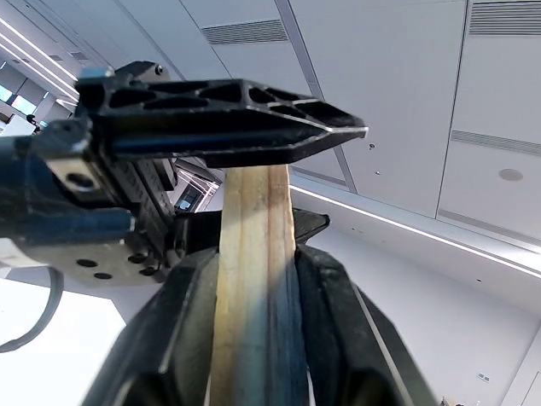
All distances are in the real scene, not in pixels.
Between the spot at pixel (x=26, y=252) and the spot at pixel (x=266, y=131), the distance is 10.0 centimeters.
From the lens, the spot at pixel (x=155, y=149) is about 8.4 centimeters away.
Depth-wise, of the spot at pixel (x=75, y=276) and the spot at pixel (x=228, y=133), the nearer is the spot at pixel (x=228, y=133).
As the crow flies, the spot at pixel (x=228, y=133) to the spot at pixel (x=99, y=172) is 4.5 centimeters.
